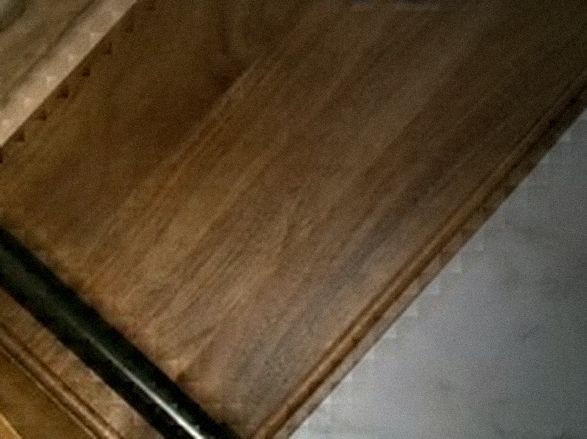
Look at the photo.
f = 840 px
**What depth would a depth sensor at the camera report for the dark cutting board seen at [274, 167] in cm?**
46.1

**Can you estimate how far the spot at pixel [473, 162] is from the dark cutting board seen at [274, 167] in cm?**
10.7

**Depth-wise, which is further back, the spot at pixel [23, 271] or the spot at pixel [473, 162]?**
spot at pixel [473, 162]

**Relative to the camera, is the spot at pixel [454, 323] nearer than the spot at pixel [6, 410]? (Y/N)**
N.

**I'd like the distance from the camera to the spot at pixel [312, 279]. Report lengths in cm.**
45.5

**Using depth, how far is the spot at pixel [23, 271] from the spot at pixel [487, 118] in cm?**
25.6

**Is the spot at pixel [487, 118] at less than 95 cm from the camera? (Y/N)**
Y.

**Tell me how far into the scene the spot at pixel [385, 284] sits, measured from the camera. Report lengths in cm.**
45.4

